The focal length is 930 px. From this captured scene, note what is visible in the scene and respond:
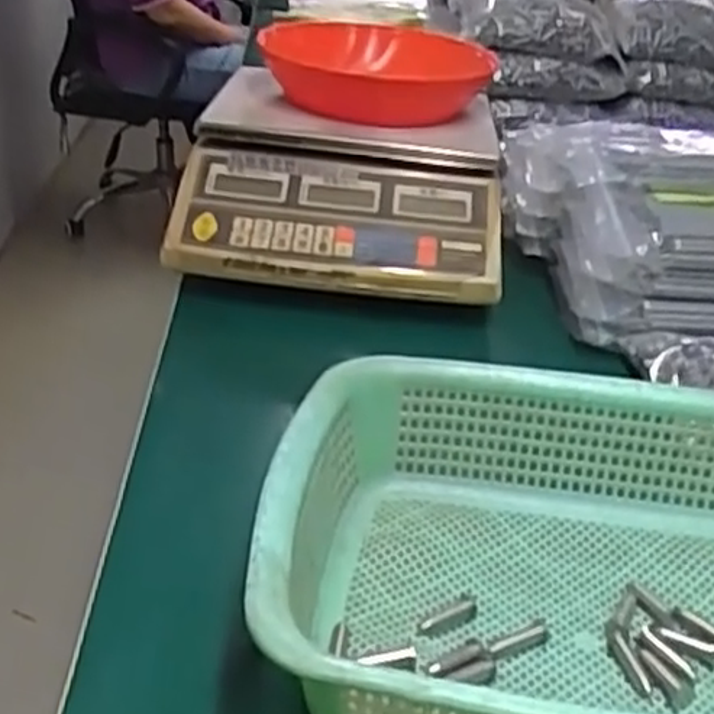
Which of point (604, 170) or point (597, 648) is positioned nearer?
point (597, 648)

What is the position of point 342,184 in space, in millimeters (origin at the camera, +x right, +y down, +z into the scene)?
(-11, -134, 720)

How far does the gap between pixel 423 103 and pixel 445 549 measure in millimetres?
408

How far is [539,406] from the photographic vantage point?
0.494 m

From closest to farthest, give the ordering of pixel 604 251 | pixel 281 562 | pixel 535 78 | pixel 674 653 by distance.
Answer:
pixel 281 562
pixel 674 653
pixel 604 251
pixel 535 78

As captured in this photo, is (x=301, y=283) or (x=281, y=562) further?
(x=301, y=283)

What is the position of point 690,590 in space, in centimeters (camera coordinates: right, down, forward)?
(16.9, 11.8, 47.1)

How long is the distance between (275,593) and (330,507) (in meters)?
0.111

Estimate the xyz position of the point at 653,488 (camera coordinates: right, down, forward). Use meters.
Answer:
(0.162, 0.072, 0.506)

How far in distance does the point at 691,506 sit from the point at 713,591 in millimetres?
52

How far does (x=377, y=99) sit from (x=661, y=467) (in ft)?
1.286

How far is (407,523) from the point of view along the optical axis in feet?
1.618

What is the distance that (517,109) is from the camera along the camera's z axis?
100.9cm

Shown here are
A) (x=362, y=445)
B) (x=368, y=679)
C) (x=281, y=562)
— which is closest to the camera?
(x=368, y=679)

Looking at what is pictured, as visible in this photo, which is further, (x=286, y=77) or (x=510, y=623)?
(x=286, y=77)

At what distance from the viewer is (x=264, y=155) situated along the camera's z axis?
0.718 metres

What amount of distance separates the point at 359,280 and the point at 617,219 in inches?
7.70

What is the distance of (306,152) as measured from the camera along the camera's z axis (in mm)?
723

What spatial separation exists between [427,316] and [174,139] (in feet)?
5.572

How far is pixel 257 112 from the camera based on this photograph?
772 millimetres

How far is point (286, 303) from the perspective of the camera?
0.704 m

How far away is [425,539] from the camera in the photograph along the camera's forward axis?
48.7 centimetres

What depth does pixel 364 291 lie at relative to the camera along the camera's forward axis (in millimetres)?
695
